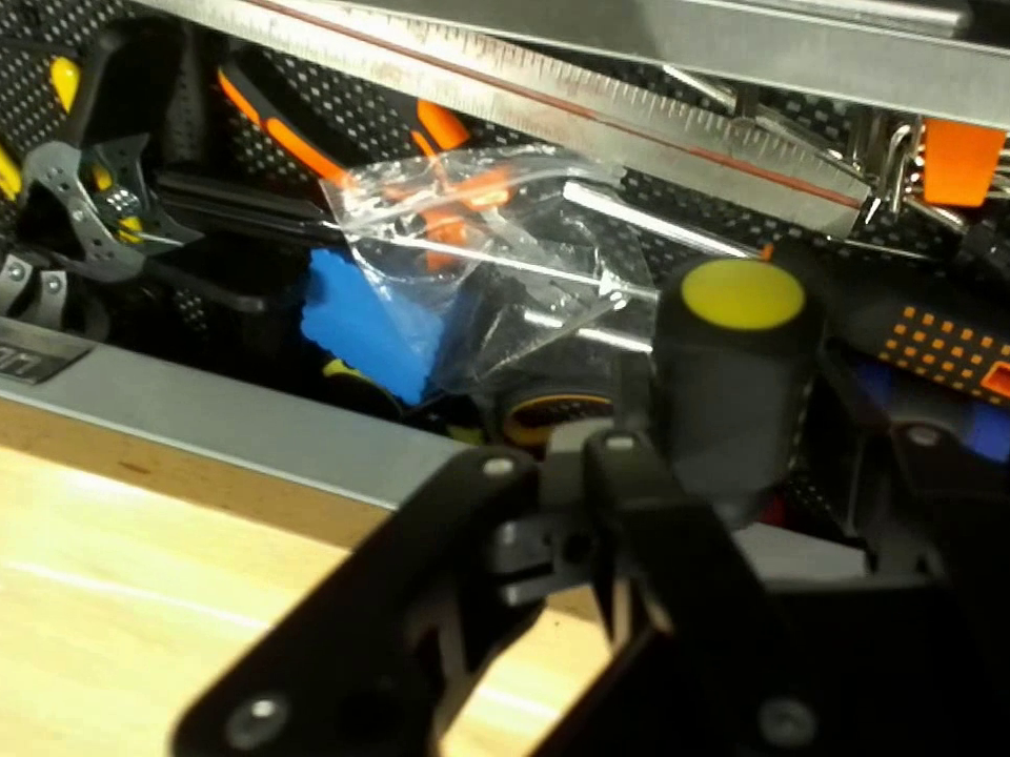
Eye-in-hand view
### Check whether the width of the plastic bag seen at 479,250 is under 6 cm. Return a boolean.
False

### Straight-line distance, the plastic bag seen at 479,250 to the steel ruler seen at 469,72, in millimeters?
69

